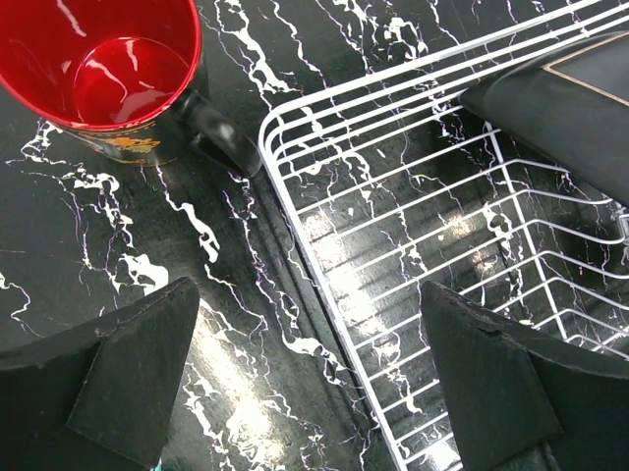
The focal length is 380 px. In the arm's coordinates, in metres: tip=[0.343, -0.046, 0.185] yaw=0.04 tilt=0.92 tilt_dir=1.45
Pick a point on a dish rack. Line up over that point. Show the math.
Dish rack: pixel (403, 191)
Going straight down, the gripper lands at: (267, 268)
Error right in the image ≈ 0.121 m
Error up in the image ≈ 0.070 m
Image right, in the arm's axes = (cos(yaw), sin(yaw)) = (cos(0.04), sin(0.04)) = (0.999, 0.040)
Image up, in the arm's axes = (-sin(yaw), cos(yaw)) = (-0.040, 0.999)
Move = error right × image right + error up × image up = 0.121 × (0.999, 0.040) + 0.070 × (-0.040, 0.999) = (0.118, 0.075) m
Target = tip + move = (0.343, -0.046) + (0.118, 0.075) = (0.461, 0.029) m
Length of the move = √(0.118² + 0.075²) = 0.140 m
Lined up before moving (within 0.02 m)? 0.140 ≥ 0.02, so no
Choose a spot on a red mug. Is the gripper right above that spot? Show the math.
Red mug: pixel (112, 71)
Going straight down, the gripper lands at: (267, 268)
Error right in the image ≈ -0.120 m
Error up in the image ≈ 0.147 m
Image right, in the arm's axes = (cos(yaw), sin(yaw)) = (cos(0.04), sin(0.04)) = (0.999, 0.040)
Image up, in the arm's axes = (-sin(yaw), cos(yaw)) = (-0.040, 0.999)
Move = error right × image right + error up × image up = -0.120 × (0.999, 0.040) + 0.147 × (-0.040, 0.999) = (-0.126, 0.142) m
Target = tip + move = (0.343, -0.046) + (-0.126, 0.142) = (0.217, 0.096) m
Length of the move = √((-0.126)² + 0.142²) = 0.190 m
Lined up (within 0.02 m)? 0.190 ≥ 0.02, so no
